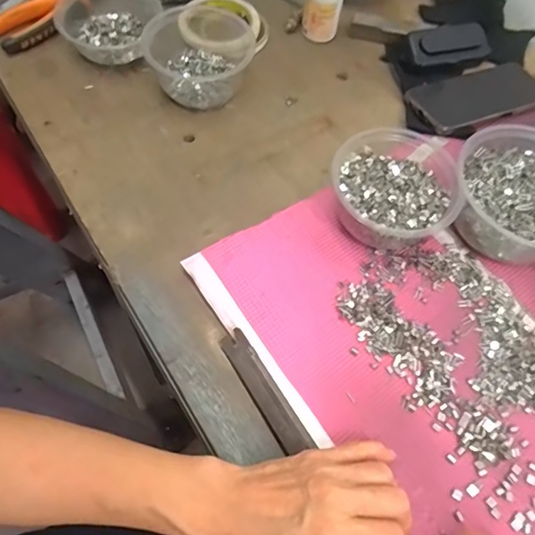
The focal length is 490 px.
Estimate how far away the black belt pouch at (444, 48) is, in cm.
58.9
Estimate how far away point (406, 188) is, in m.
0.43
